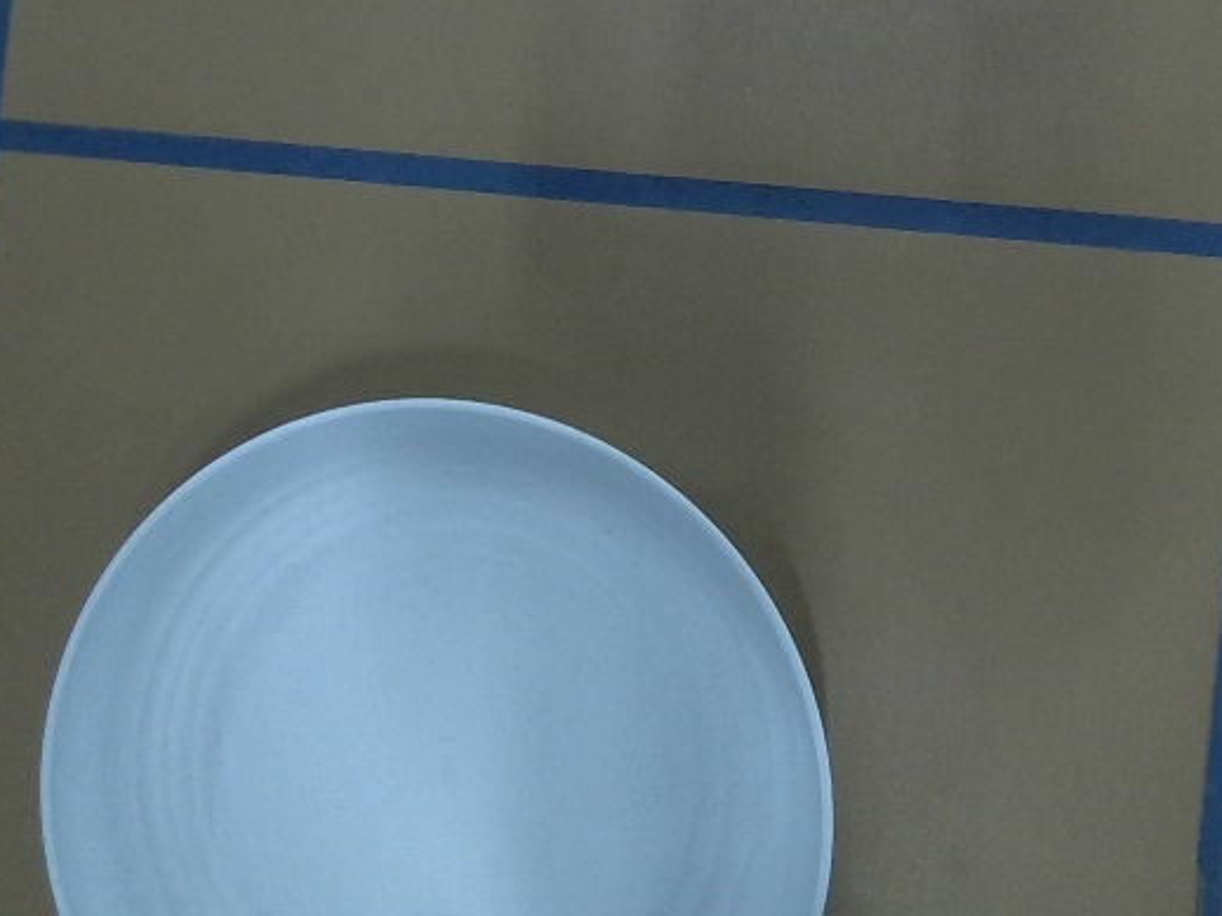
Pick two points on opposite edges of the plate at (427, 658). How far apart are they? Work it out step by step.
Actual size ≈ 21.8 cm
Edge pixels: (64, 658), (799, 658)
Size in pixels = 799 − 64 = 735 px
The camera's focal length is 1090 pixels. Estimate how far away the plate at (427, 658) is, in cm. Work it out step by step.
Distance from the camera = focal length × actual size / size in pixels = 1090 × 21.8 / 735 = 32.3 cm
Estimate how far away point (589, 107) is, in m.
0.338
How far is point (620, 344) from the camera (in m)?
0.337
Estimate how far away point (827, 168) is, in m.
0.332
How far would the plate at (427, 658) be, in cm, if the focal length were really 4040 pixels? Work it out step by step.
Distance from the camera = focal length × actual size / size in pixels = 4040 × 21.8 / 735 = 119.8 cm
